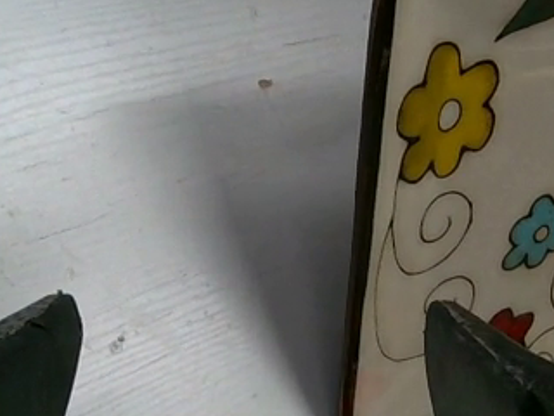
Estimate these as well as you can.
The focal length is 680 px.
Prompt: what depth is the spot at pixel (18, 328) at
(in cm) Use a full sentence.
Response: The distance between the lens and the spot at pixel (18, 328) is 12.1 cm.

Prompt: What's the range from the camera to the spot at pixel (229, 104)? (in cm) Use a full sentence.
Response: Looking through the camera, the spot at pixel (229, 104) is about 27.2 cm away.

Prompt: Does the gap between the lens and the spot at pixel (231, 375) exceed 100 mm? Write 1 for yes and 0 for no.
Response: 1

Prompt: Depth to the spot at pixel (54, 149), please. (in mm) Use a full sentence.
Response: The camera is separated from the spot at pixel (54, 149) by 227 mm.

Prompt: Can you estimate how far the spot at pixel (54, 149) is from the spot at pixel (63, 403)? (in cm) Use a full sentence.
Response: The vector from the spot at pixel (63, 403) to the spot at pixel (54, 149) has a length of 10.9 cm.

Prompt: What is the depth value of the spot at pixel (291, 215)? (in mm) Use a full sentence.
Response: The distance between the lens and the spot at pixel (291, 215) is 286 mm.

